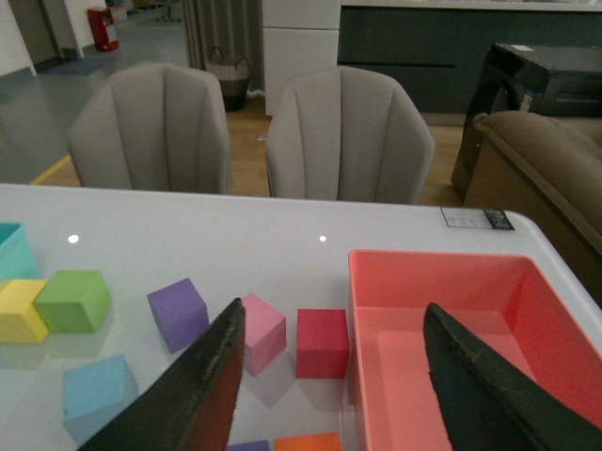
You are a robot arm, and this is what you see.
How much distance separates the camera from point column 503, row 127 (meters)?
=> 1.407
In this picture, how far from the camera is point column 296, row 389 (meters)?
=> 0.447
What depth does the camera see point column 498, row 391 at (meters)?
=> 0.068
What depth does the camera see point column 555, row 282 at (meters)?
=> 0.615
distance camera point column 144, row 414
In meters, please.
=> 0.061
Let me know the depth of point column 515, row 323. In meters, please.
=> 0.505
